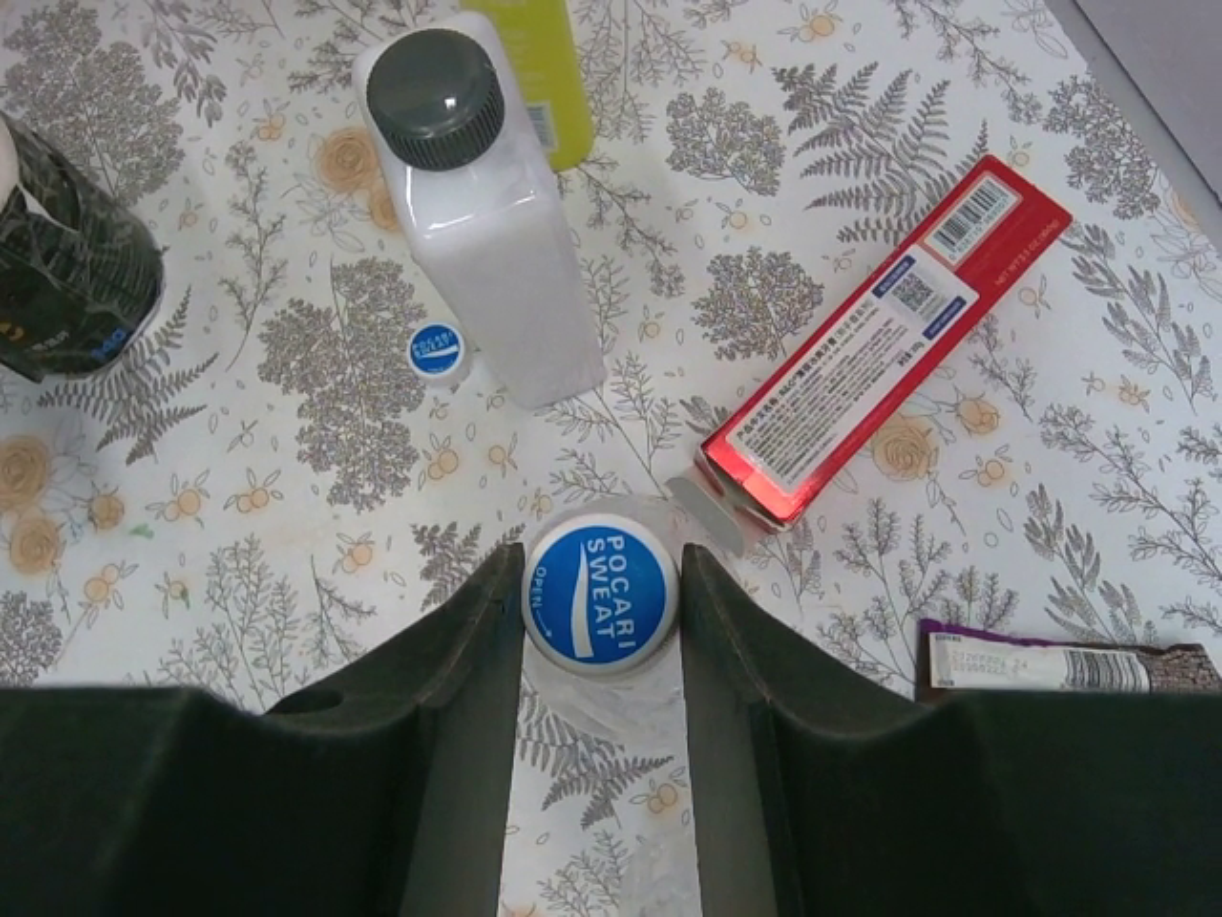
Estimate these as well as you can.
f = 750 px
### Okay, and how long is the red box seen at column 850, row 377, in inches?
It measures roughly 7.5 inches.

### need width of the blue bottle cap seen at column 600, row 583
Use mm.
27 millimetres wide.

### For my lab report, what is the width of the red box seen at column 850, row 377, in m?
I'd estimate 0.046 metres.

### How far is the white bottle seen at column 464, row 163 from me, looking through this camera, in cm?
20.7 centimetres.

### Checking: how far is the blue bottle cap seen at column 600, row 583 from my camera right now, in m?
Around 0.133 metres.

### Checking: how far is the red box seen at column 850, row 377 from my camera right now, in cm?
Looks like 31.4 centimetres.

